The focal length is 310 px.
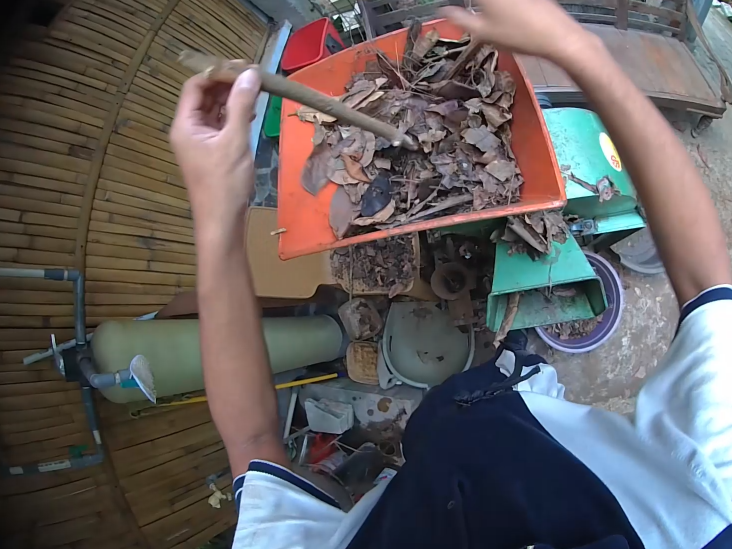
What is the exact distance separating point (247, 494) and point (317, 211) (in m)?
0.387

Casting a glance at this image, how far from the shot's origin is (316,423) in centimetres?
139.9

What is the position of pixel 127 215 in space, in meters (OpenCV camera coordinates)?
(-0.872, -0.223, 0.850)

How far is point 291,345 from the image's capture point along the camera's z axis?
1.204 meters

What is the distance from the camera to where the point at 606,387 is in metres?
1.091

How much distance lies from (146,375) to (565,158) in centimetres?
98.3

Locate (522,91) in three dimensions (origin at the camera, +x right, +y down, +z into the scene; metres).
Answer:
(0.188, -0.237, 0.302)

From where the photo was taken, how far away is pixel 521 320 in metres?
0.621

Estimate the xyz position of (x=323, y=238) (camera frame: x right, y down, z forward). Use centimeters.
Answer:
(-6.4, -5.4, 46.0)

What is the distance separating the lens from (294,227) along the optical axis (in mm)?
437

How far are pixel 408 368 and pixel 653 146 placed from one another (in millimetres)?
1473

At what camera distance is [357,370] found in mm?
1682

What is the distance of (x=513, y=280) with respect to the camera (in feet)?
1.686

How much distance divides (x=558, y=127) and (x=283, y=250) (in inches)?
21.90

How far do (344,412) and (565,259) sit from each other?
1.292 meters

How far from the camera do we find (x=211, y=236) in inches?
8.62

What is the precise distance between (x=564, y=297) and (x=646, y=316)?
102.4cm

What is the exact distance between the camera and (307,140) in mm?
460
